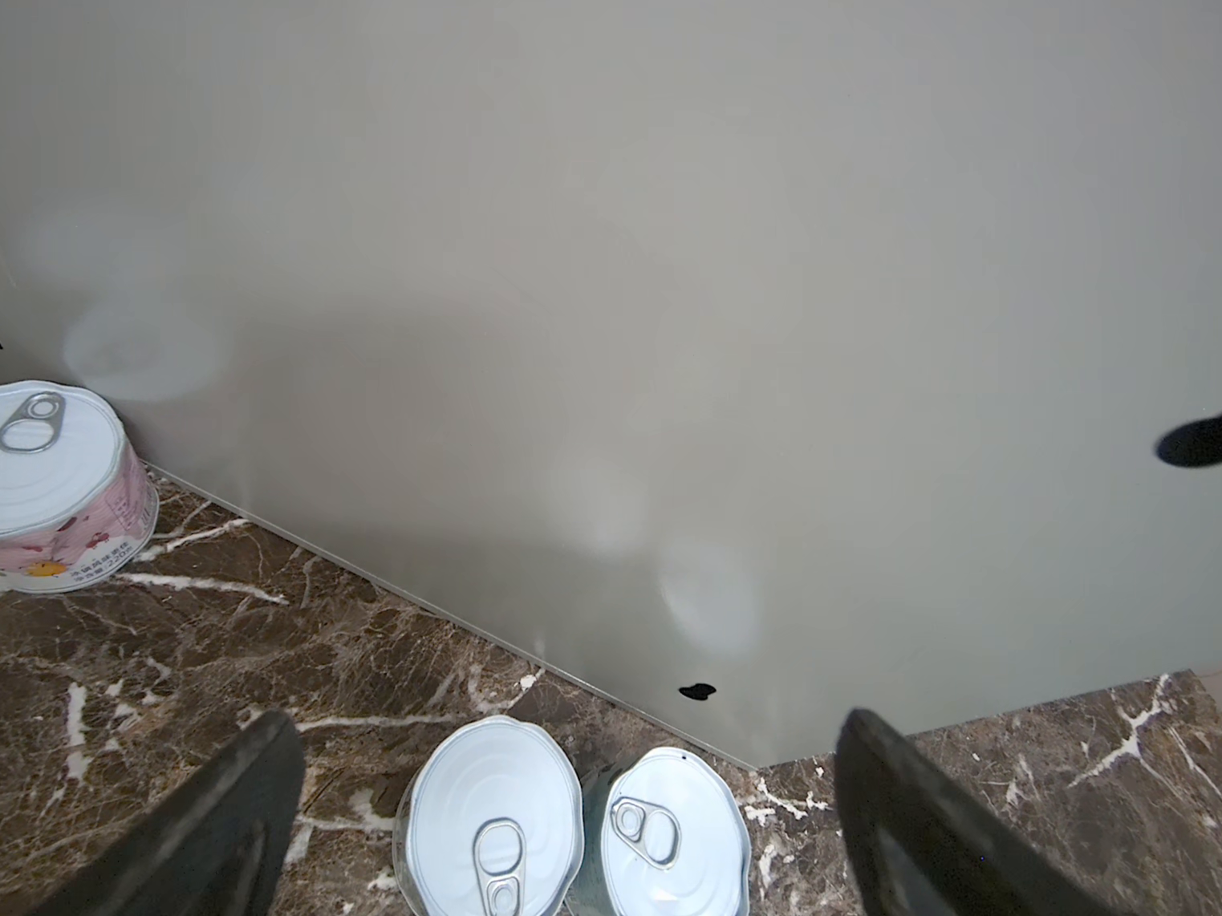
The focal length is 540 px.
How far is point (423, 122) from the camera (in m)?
0.119
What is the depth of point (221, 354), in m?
0.205
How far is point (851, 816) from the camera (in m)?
0.089
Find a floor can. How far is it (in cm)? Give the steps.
Location: (488, 820)
Edge pixels: (396, 817), (581, 817)
Apparent size = 581 - 396 = 185 px
Actual size ~ 7.7 cm
Distance = focal length * actual size / apparent size = 540 * 7.7 / 185 = 22.5 cm
